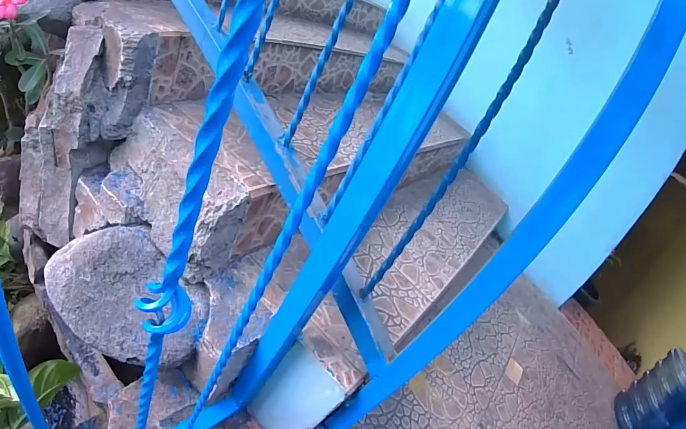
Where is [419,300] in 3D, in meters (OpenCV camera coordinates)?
(0.172, 0.182, 0.847)

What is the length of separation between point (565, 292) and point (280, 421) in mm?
1484

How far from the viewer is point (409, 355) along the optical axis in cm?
53.1

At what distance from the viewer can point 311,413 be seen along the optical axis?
63.5 centimetres

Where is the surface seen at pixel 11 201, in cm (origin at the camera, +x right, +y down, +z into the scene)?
(-98.1, -7.8, 88.7)

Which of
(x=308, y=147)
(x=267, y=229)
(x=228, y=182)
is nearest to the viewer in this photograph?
(x=228, y=182)

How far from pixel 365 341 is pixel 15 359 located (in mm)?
482

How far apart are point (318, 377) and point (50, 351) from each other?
907 millimetres

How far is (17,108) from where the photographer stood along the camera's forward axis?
0.882 m

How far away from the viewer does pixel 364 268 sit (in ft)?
2.747

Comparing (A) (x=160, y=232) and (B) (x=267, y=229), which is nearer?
(A) (x=160, y=232)

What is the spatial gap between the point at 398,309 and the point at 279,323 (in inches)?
11.85

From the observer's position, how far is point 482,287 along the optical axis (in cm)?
45.7

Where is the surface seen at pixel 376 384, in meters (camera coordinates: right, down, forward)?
(0.060, 0.261, 0.578)

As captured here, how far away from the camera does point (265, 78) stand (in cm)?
92.7

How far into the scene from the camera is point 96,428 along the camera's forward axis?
2.030 feet

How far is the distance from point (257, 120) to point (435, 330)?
15.48 inches

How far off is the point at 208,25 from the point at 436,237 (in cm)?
81.8

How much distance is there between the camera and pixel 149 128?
64.4 cm

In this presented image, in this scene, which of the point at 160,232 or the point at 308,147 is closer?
the point at 160,232

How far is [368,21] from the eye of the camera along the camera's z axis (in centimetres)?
171.8

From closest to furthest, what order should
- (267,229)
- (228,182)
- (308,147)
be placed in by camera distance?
(228,182) → (267,229) → (308,147)
